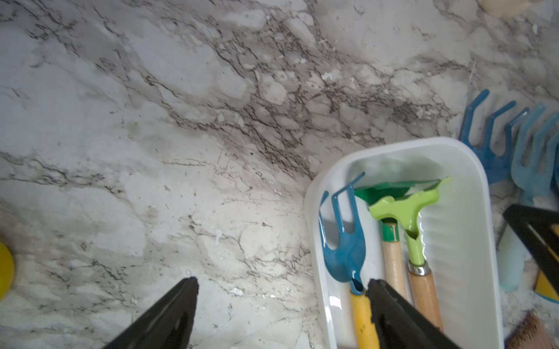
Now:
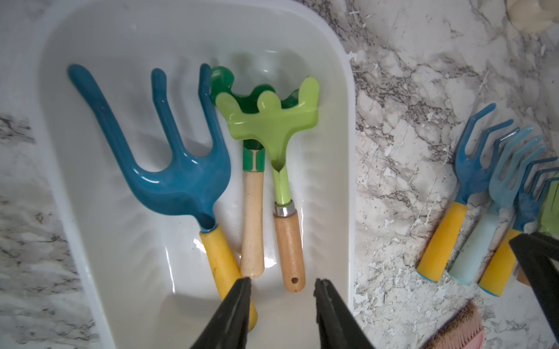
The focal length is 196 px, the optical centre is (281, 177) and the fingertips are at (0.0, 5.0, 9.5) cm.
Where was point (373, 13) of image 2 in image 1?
[341, 37]
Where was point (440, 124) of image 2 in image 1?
[433, 119]
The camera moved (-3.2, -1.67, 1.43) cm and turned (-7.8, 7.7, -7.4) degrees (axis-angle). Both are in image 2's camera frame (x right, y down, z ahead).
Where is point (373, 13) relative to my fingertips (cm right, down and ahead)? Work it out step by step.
Same point in image 1: (341, 37)
Lens distortion: small, but non-square pixels can throw off triangulation
Depth ≈ 18.9 cm
Right of the camera ≈ 8.9 cm
Down from the camera ≈ -14.8 cm
Offset = (right, down, depth) - fingertips = (8.9, -14.8, 18.9) - (0.0, 5.0, 9.5) = (8.9, -19.8, 9.4) cm
Between the fingers? no
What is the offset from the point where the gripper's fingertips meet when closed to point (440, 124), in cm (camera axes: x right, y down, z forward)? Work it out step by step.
Same point in image 1: (433, 119)
Lens distortion: small
Without the rotation = (433, 119) rotated by (7.8, -7.7, 7.4) degrees = (407, 113)
Shift in x = 407 - 440 = -33 px
Pixels from centre = 407 - 281 = 126 px
Depth = (focal length * move right - pixels from centre * move ahead) / shift = (196 * (-3.2) - 126 * 1.43) / (-33) = (-627.2 - 180.18) / (-33) = -807.38 / (-33) = 24.5 cm
Right of the camera ≈ 19.8 cm
Down from the camera ≈ -6.2 cm
Offset = (right, down, depth) - fingertips = (19.8, -6.2, 24.5) - (0.0, 5.0, 9.5) = (19.8, -11.2, 15.0) cm
Between the fingers? no
